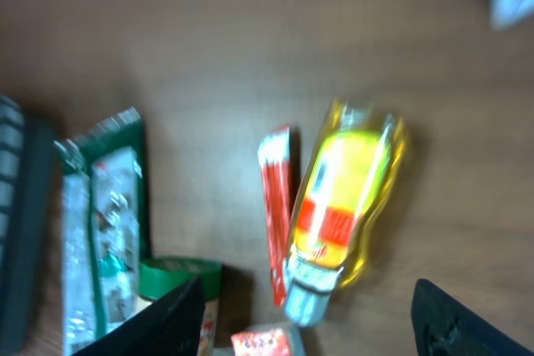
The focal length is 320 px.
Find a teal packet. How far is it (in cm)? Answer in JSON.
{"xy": [103, 156], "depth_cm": 36.3}
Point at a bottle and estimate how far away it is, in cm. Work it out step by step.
Location: (354, 166)
Endpoints: (297, 201), (370, 227)
Size in pixels = sqrt((370 - 297)^2 + (227 - 201)^2) = 77 px
Actual size: about 5.6 cm
Distance = focal length * actual size / size in pixels = 320 * 5.6 / 77 = 23.3 cm
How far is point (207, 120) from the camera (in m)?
0.332
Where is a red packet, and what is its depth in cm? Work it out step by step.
Location: (274, 146)
Endpoints: (273, 132), (278, 307)
Size in pixels = sqrt((278 - 273)^2 + (307 - 132)^2) = 175 px
Actual size: about 14.9 cm
Distance = focal length * actual size / size in pixels = 320 * 14.9 / 175 = 27.2 cm
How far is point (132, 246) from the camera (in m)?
0.327
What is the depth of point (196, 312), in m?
0.089
